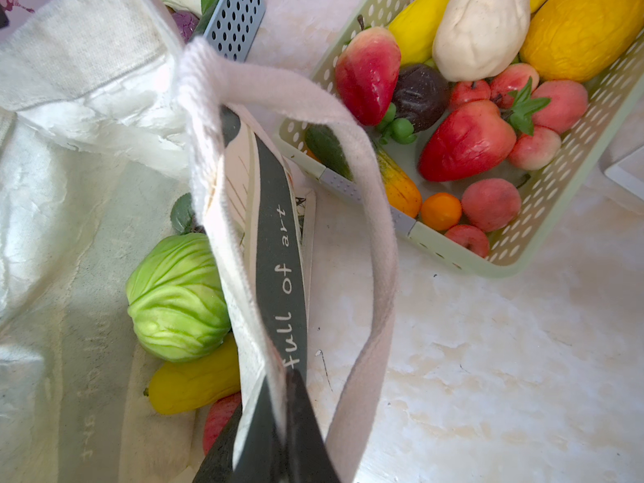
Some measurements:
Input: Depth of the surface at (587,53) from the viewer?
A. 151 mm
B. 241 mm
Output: B. 241 mm
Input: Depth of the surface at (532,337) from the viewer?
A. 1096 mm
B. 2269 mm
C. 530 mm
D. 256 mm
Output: D. 256 mm
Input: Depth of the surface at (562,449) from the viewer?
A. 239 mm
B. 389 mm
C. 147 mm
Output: A. 239 mm
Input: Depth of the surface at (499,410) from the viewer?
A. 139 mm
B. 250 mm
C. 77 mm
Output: B. 250 mm
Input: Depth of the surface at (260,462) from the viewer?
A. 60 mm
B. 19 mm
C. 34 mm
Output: A. 60 mm
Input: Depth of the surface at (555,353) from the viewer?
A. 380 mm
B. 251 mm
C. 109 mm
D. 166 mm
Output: B. 251 mm
